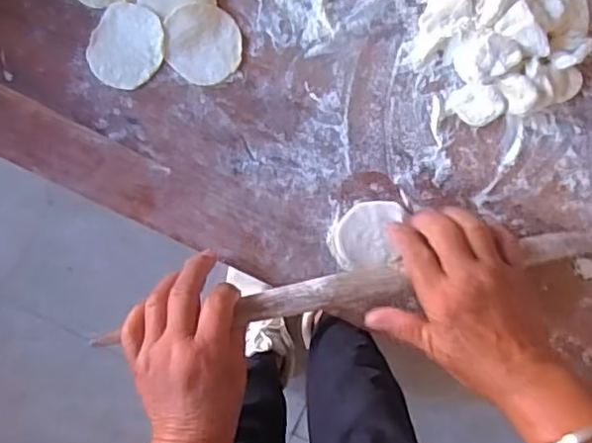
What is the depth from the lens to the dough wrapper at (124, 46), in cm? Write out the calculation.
Opposite edges: (124, 2), (124, 90)
True size across the view ≈ 7.1 cm
Apparent size = 90 - 2 = 88 px
Focal length ≈ 620 px
Depth = focal length * true size / apparent size = 620 * 7.1 / 88 = 50.0 cm
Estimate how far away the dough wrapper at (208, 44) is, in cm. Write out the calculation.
Opposite edges: (202, 3), (202, 86)
True size across the view ≈ 6.7 cm
Apparent size = 86 - 3 = 83 px
Depth = focal length * true size / apparent size = 620 * 6.7 / 83 = 50.0 cm
